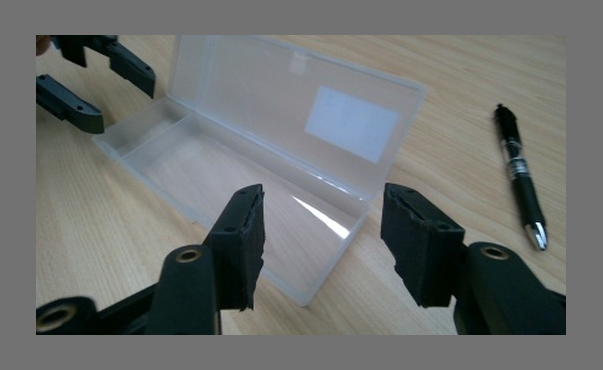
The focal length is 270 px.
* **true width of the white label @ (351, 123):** 32 millimetres
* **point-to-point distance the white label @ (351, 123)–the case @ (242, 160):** 95 millimetres
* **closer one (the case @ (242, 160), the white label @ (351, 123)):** the white label
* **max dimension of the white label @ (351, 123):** 53 millimetres
